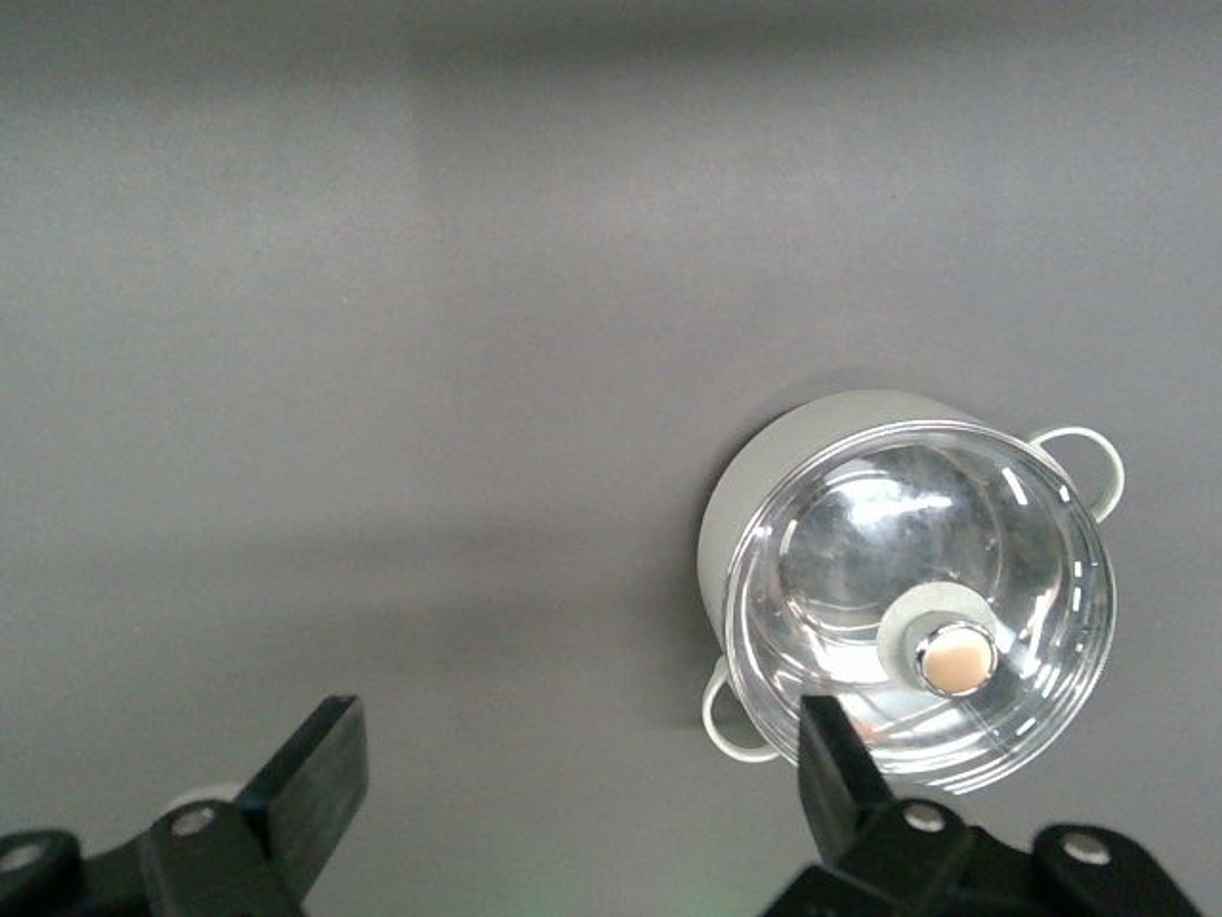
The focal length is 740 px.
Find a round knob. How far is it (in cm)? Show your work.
Pixel: (957, 658)
Edges: (921, 677), (991, 642)
Span in pixels = √((991 - 921)² + (677 - 642)²) = 78 px
Real span ≈ 4.2 cm
Depth = focal length · real span / span in pixels = 740 · 4.2 / 78 = 39.8 cm
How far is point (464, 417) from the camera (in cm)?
56.1
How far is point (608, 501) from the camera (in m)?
0.58
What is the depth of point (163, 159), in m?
0.52
